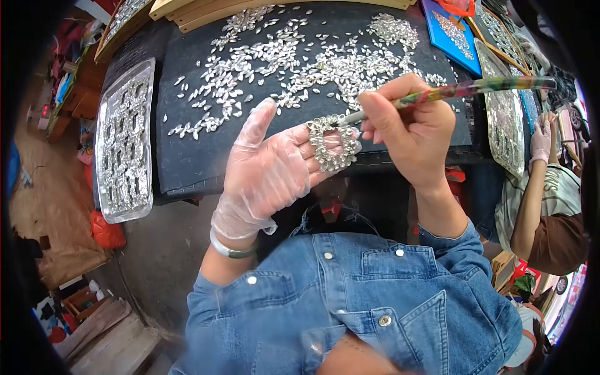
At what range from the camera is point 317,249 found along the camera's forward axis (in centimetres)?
25.4

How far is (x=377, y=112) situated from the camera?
12.0 cm

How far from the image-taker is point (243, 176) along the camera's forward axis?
0.174 metres

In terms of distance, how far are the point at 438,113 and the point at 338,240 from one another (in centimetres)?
21.0

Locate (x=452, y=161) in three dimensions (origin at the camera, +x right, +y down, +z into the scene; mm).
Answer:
(235, -47, 230)

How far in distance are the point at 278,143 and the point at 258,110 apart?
0.149 ft

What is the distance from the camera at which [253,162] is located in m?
0.177

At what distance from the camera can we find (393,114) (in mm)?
121

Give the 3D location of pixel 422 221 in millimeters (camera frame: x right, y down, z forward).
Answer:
(186, 48, 251)

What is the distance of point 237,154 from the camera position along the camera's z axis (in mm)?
170

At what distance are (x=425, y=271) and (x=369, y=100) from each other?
207 mm

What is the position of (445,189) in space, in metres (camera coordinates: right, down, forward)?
(0.157, -0.002, 0.166)

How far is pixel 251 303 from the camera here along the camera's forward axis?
7.50 inches

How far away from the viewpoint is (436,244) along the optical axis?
0.238 metres

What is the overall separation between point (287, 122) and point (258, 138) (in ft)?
0.236

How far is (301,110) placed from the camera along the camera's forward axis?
0.229m
